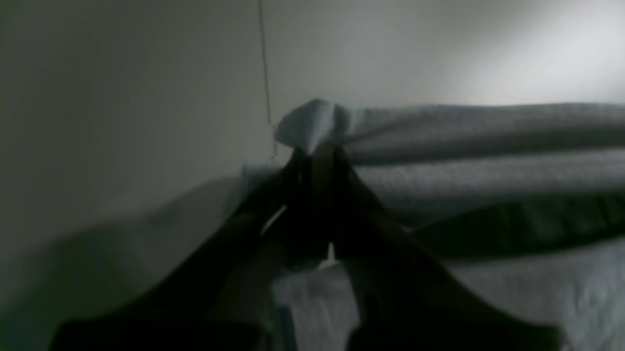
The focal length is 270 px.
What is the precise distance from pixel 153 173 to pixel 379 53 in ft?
0.532

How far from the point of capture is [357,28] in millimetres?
180

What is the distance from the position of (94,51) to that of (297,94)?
0.120 metres

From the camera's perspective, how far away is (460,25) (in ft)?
0.636

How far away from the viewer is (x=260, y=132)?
163mm

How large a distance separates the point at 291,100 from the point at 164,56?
0.263 feet

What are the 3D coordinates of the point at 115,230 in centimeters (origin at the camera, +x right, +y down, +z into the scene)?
(-11.1, 2.9, 14.5)

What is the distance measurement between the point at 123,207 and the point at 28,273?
5.6 centimetres

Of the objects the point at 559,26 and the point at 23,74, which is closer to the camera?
the point at 23,74

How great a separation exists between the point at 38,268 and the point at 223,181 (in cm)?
10.4

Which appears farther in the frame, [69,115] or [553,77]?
[553,77]

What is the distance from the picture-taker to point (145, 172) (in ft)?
0.493

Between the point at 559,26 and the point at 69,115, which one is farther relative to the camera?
the point at 559,26

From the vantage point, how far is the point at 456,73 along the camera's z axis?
0.621ft

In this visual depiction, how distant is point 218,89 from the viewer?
0.530 ft

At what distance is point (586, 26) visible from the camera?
8.41 inches

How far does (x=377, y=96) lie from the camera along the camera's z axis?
0.582ft

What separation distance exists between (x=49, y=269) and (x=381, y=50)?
0.769 feet

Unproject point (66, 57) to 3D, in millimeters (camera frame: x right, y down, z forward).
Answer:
(-144, -69, 149)

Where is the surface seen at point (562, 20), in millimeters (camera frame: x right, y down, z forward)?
(198, -128, 210)

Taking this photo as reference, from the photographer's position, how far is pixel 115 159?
148 millimetres
